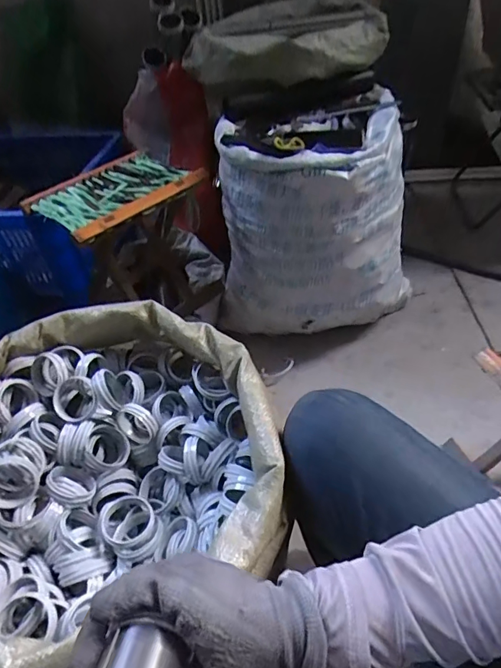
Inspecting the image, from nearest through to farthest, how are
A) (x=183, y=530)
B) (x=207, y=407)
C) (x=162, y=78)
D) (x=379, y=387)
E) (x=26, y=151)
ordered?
(x=183, y=530) → (x=207, y=407) → (x=379, y=387) → (x=162, y=78) → (x=26, y=151)

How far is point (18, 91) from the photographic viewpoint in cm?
176.9

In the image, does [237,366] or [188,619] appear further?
[237,366]

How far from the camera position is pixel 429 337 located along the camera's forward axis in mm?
1196

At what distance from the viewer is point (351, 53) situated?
105.7 centimetres

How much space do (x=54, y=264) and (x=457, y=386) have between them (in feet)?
3.342

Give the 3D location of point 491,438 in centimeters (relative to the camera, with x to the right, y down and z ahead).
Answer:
(52.1, 22.7, 98.6)

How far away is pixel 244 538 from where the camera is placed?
433mm

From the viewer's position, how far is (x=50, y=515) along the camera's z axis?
53.0cm

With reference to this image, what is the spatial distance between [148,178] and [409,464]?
0.825m

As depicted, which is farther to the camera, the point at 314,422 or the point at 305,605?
the point at 314,422

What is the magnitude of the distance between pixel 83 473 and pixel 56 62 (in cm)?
162.9

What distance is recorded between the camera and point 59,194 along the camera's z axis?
37.60 inches

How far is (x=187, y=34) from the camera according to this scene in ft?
3.751

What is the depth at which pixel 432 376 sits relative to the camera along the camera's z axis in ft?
3.671

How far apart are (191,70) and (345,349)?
81.0 cm

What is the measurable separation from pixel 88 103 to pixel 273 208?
1.134 metres

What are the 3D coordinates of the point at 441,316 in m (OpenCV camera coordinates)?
(0.519, -0.049, 1.236)

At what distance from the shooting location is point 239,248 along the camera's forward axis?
105.1 cm

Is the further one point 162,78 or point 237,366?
point 162,78

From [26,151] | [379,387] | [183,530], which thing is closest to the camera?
[183,530]

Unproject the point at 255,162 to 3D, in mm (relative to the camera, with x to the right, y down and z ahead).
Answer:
(10, -332, 879)

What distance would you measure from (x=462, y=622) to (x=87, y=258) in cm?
101.6
